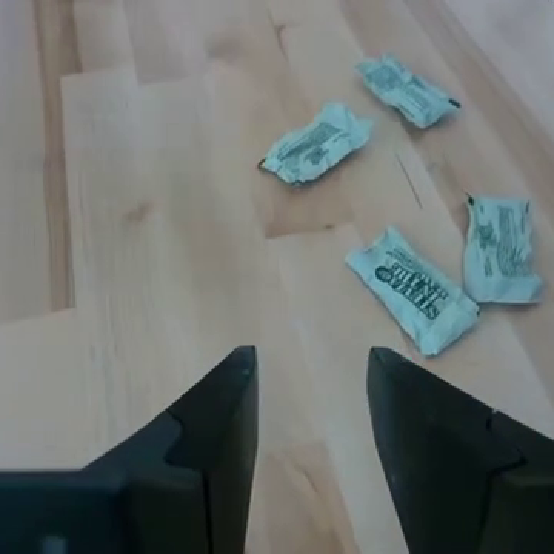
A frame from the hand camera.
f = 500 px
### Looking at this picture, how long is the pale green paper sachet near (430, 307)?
Roughly 54 millimeters at its longest.

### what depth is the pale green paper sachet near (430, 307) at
I'd say 207 millimeters.

